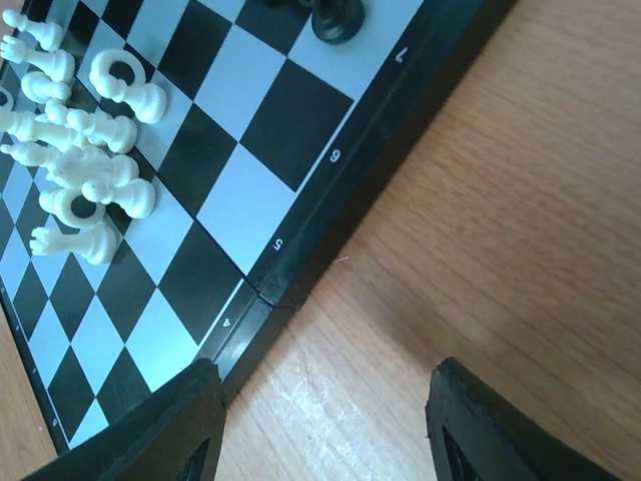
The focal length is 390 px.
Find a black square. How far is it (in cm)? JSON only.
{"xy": [281, 134], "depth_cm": 12.3}
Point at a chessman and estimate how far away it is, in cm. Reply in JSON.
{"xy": [85, 159], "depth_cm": 15.1}
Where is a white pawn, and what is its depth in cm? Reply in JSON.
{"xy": [136, 195], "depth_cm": 15.2}
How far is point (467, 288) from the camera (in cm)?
10.4
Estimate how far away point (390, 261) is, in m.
0.117
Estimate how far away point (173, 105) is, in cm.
15.3
